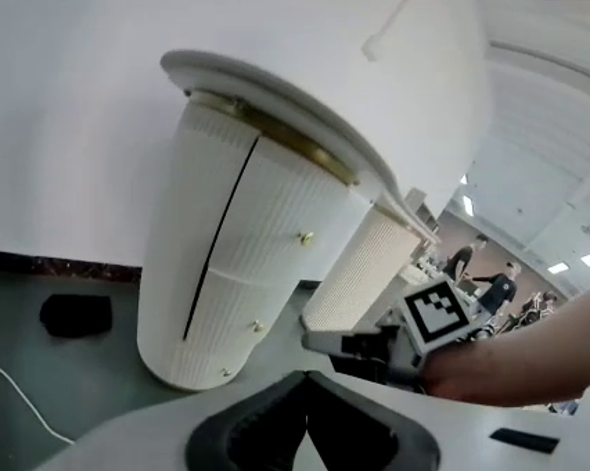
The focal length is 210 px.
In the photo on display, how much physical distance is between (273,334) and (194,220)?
0.834 metres

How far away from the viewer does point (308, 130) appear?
0.920ft

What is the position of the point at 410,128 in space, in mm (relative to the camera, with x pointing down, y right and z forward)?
(-704, 716, 1176)

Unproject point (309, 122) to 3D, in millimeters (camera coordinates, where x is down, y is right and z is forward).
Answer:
(-139, 17, 246)

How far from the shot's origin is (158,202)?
14.81 inches

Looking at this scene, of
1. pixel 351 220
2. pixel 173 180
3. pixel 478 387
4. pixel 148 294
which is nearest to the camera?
pixel 478 387

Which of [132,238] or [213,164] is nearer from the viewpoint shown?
[213,164]

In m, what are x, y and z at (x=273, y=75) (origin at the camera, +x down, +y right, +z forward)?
(-0.162, -0.023, 0.190)

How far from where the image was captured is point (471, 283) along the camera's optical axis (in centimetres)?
314.3

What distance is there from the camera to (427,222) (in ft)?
5.792

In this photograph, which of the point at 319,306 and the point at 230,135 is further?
the point at 319,306

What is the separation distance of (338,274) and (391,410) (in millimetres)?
978

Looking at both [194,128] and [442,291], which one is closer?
[442,291]

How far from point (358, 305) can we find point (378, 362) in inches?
33.76

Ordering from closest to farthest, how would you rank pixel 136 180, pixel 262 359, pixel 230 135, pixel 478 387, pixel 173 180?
pixel 478 387 < pixel 230 135 < pixel 173 180 < pixel 136 180 < pixel 262 359

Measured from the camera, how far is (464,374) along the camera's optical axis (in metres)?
0.133

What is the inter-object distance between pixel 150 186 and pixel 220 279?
0.537 meters

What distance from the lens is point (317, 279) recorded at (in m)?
1.495

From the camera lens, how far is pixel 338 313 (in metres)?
1.003

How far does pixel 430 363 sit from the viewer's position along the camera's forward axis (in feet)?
0.509

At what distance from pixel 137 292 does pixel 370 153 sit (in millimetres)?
973

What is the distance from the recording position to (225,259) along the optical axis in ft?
1.154

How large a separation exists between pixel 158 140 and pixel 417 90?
1.347 metres
